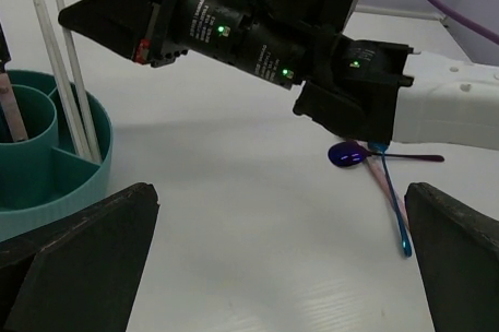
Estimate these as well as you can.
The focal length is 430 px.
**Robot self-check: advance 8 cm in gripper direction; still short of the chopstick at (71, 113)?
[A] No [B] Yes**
[B] Yes

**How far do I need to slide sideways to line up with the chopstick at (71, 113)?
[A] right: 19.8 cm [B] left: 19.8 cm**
[B] left: 19.8 cm

